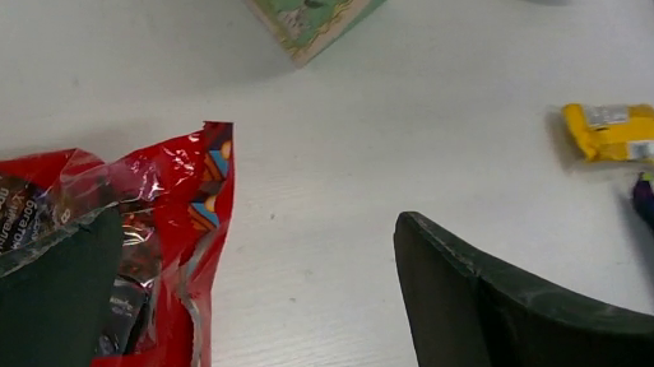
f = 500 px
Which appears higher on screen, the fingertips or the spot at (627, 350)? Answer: the fingertips
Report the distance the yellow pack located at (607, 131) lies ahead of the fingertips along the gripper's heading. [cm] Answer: 21.2 centimetres
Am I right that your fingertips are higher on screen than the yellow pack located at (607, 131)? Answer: no
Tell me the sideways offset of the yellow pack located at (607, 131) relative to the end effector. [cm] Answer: right by 29.0 centimetres
